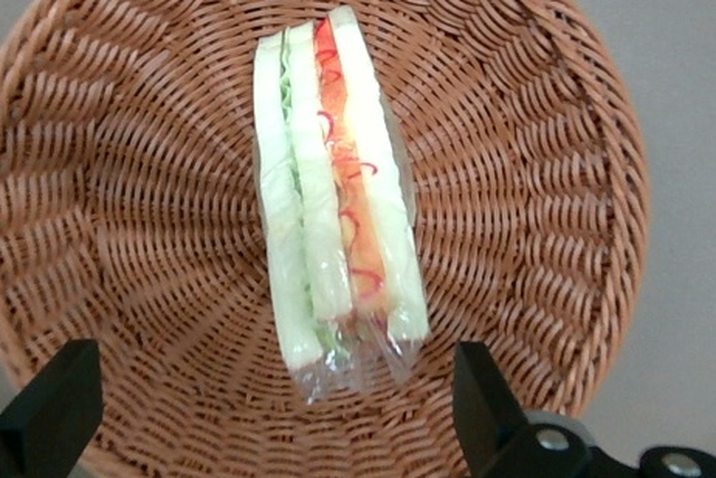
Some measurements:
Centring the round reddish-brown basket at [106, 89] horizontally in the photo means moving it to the right.
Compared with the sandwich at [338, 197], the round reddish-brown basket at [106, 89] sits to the left in the photo.
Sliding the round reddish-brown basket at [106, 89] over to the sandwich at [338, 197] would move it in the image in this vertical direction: down.
